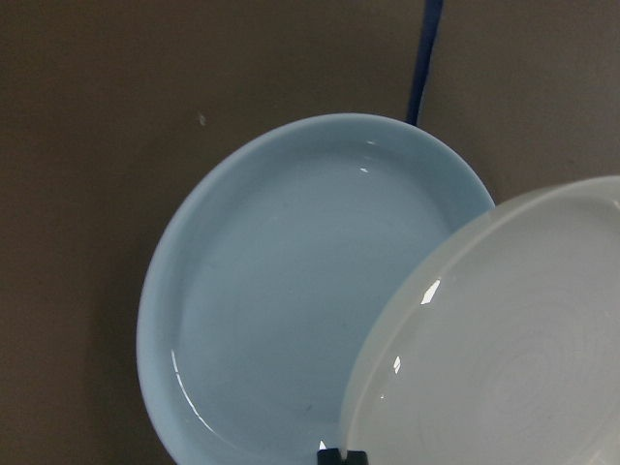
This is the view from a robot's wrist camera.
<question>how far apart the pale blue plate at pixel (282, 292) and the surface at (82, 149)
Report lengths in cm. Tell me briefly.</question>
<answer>Somewhere around 9.9 cm.</answer>
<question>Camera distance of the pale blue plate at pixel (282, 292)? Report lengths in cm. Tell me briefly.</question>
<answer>Around 20.7 cm.</answer>
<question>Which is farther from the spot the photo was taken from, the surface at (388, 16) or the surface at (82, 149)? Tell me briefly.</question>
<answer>The surface at (388, 16) is the more distant one.</answer>
